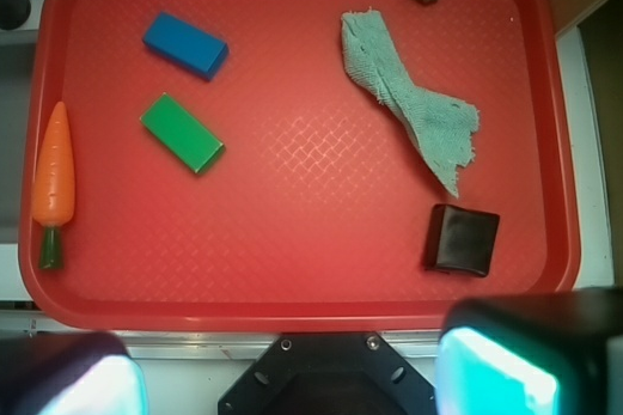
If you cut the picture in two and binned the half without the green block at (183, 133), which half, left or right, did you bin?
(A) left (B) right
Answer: B
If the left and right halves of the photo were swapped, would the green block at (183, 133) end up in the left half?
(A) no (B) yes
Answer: A
